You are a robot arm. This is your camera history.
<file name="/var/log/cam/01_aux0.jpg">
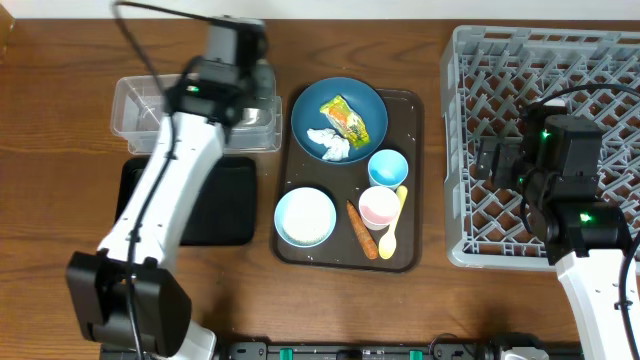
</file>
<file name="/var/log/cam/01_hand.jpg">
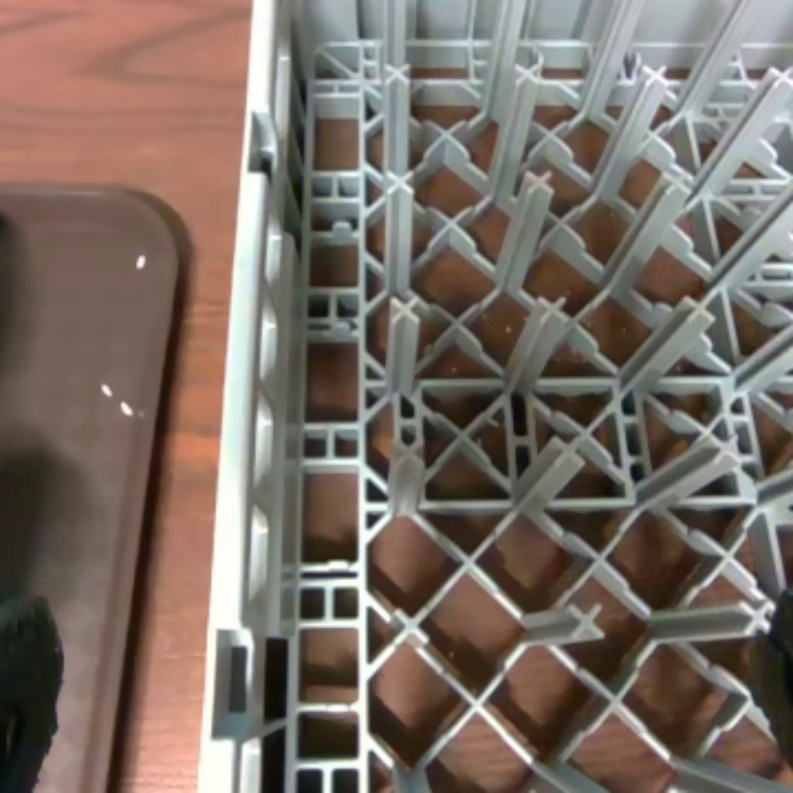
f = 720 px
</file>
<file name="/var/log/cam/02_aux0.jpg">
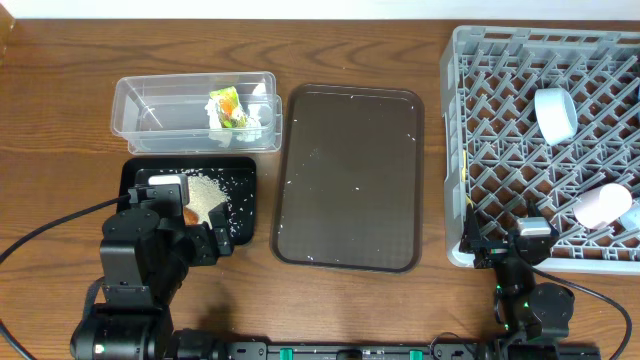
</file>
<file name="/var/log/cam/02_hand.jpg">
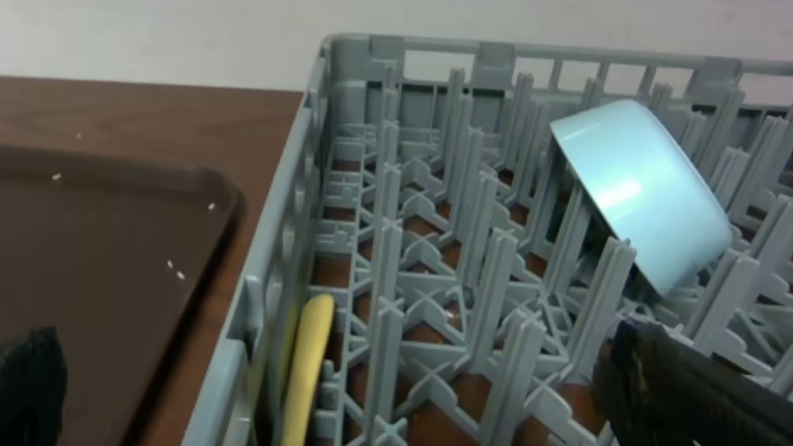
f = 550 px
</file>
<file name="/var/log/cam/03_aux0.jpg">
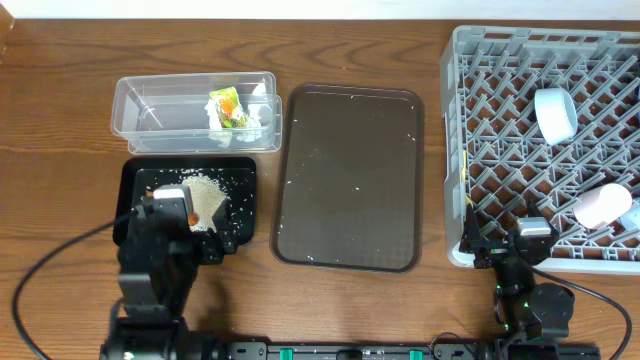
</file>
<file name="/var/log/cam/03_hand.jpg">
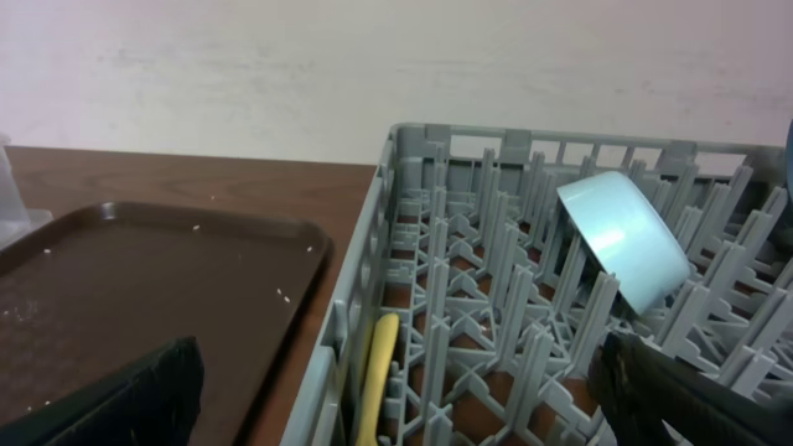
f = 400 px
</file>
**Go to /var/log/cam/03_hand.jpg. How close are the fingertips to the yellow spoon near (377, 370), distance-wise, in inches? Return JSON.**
{"value_in": 7}

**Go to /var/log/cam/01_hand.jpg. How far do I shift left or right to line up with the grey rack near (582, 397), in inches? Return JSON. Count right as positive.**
{"right_in": 3}

